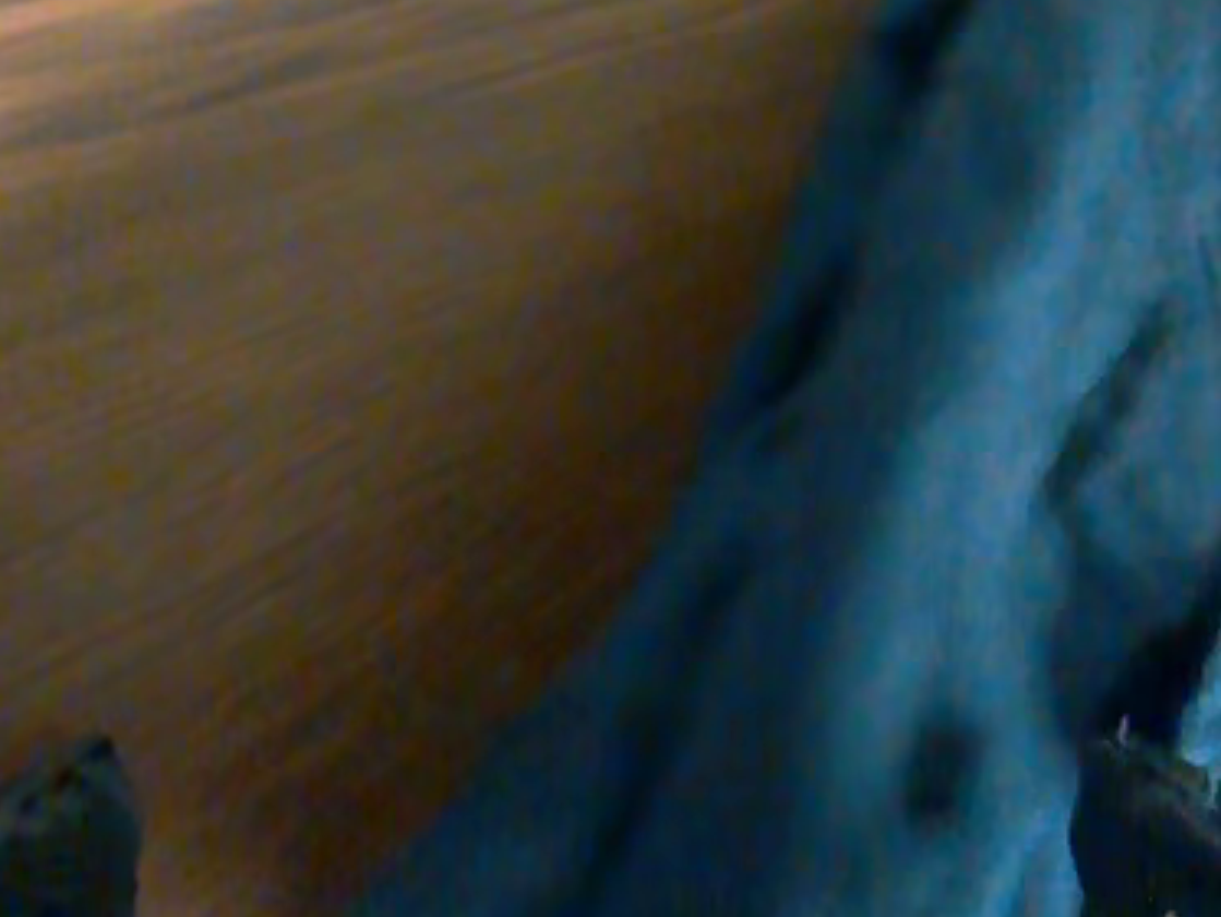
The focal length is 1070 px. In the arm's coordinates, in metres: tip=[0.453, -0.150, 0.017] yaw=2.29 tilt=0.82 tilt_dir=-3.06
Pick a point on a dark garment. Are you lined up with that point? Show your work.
Dark garment: pixel (1176, 463)
Going straight down, the gripper lands at: (455, 748)
Offset right in the image ≈ 0.073 m
Offset up in the image ≈ 0.033 m
Image right, in the arm's axes = (cos(yaw), sin(yaw)) = (cos(2.29), sin(2.29)) = (-0.659, 0.752)
Image up, in the arm's axes = (-sin(yaw), cos(yaw)) = (-0.752, -0.659)
Move = offset right * image right + offset up * image up = 0.073 * (-0.659, 0.752) + 0.033 * (-0.752, -0.659) = (-0.073, 0.033) m
Goal = tip + move = (0.453, -0.150) + (-0.073, 0.033) = (0.380, -0.117) m
Length of the move = sqrt((-0.073)^2 + 0.033^2) = 0.080 m
Lined up (within 0.02 m)? 0.080 >= 0.02, so no
